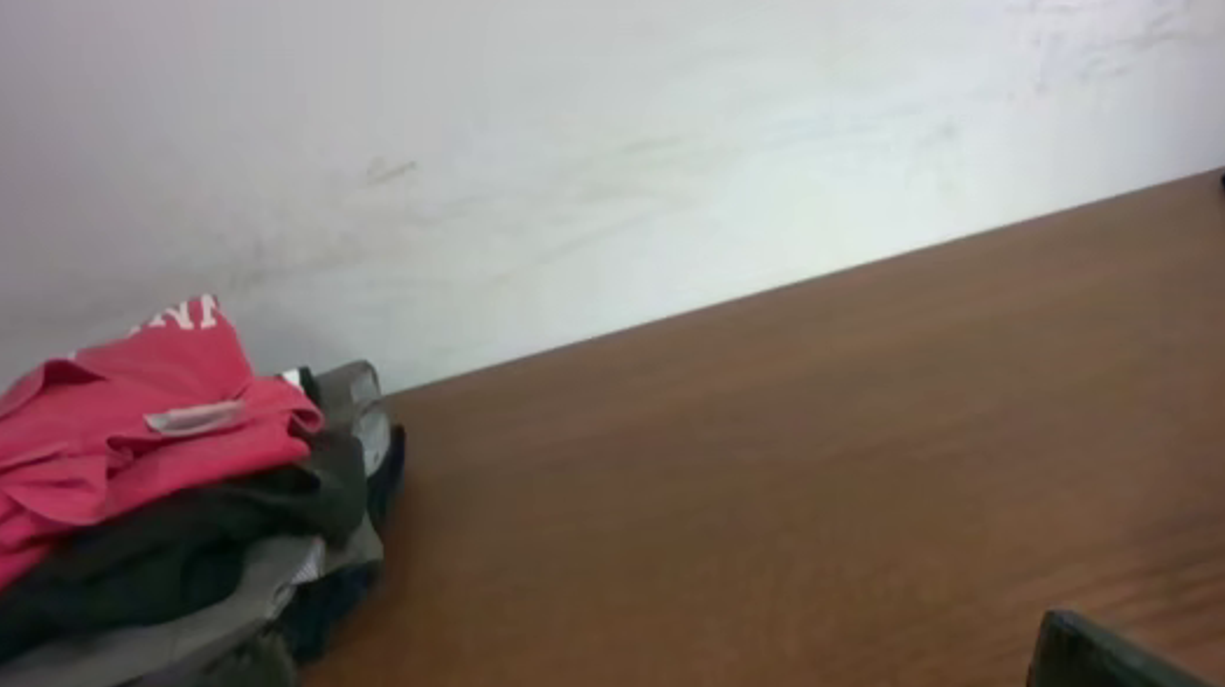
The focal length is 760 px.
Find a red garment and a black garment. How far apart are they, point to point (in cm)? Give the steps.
Red garment: pixel (61, 456), depth: about 32.1 cm
Black garment: pixel (143, 568), depth: about 32.3 cm
Offset in the image plane: about 5.9 cm
Depth offset = 32.3 - 32.1 = 0.2 cm
Distance = sqrt(offset in the image plane^2 + depth offset^2) = sqrt(5.9^2 + 0.2^2) = 5.9 cm
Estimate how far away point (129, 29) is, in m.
0.473
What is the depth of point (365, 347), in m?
0.597
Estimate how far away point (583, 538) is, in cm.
40.9
